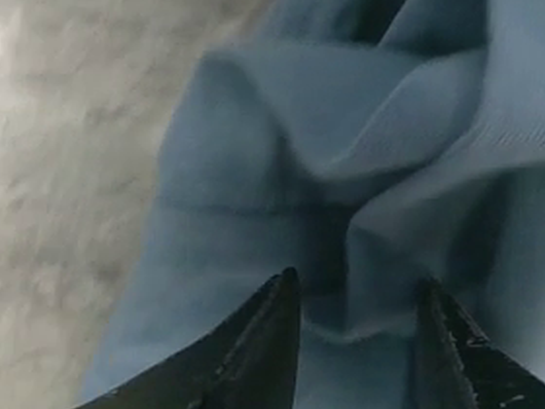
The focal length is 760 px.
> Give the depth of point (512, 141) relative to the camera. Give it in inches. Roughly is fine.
4
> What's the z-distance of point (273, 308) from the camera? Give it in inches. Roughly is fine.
5
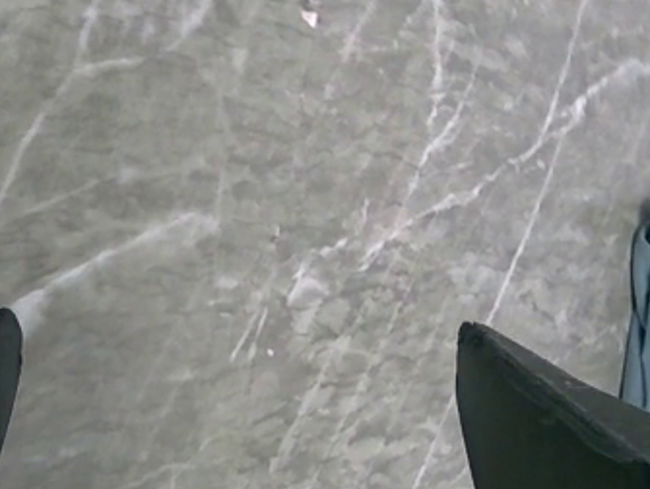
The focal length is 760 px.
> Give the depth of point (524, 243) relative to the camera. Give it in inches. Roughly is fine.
19
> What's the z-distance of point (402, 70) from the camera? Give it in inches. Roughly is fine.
16
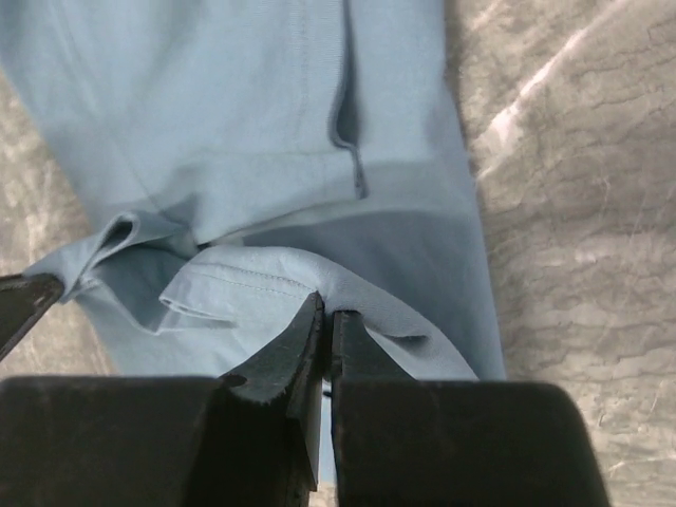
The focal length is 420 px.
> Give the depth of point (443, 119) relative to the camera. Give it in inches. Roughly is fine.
6
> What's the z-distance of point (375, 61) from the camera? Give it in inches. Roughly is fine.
6
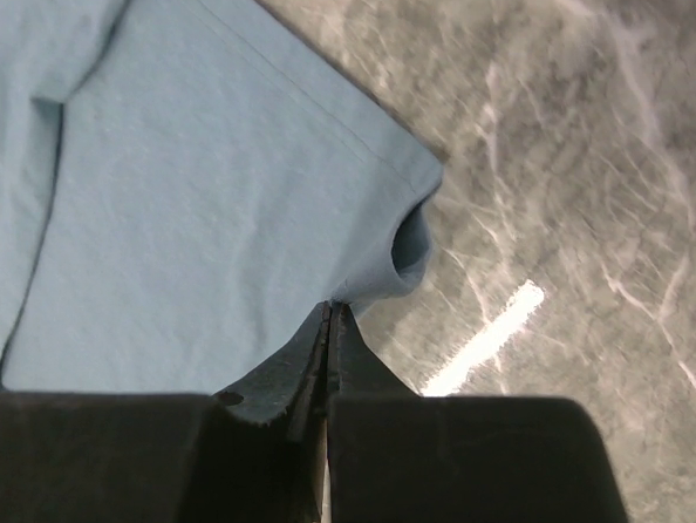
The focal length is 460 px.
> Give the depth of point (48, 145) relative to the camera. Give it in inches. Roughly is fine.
11
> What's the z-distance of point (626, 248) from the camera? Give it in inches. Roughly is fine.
7
